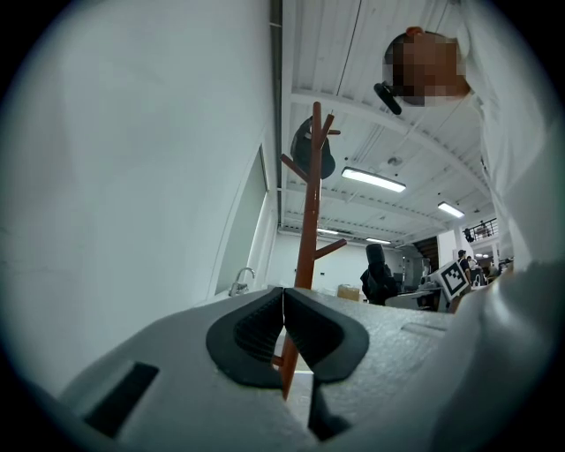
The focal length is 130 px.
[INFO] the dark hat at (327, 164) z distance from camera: 34 cm
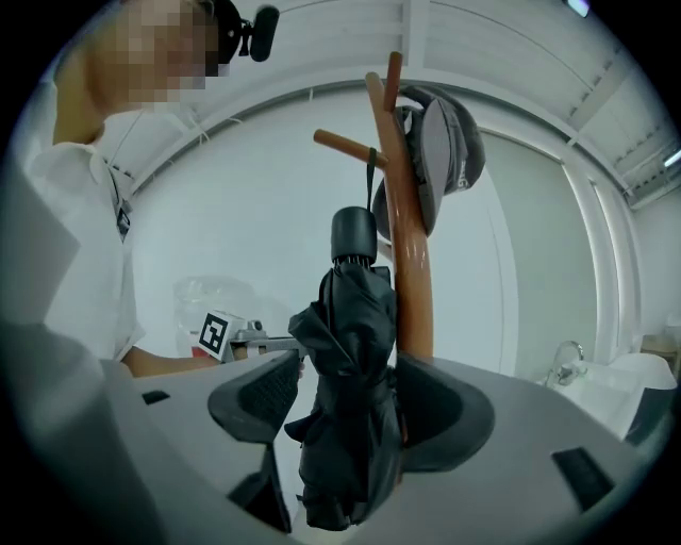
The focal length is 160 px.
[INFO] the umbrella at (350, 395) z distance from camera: 10 cm
